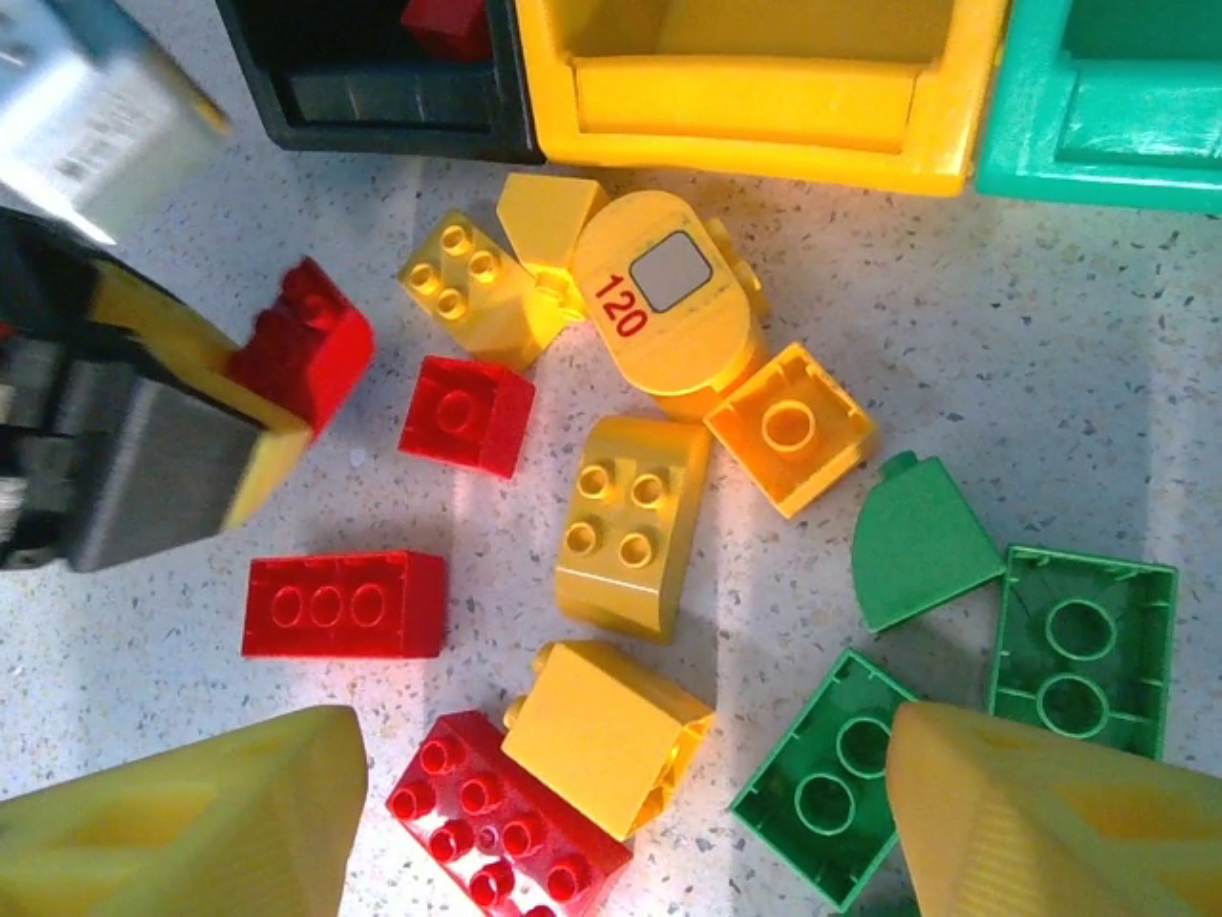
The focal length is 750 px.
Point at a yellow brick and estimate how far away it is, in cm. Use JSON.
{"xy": [631, 520], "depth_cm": 20.2}
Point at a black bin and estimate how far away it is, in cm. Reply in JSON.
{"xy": [382, 106], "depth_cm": 24.8}
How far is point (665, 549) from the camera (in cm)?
19.6
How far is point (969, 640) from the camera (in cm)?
18.3
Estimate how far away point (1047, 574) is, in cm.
16.6
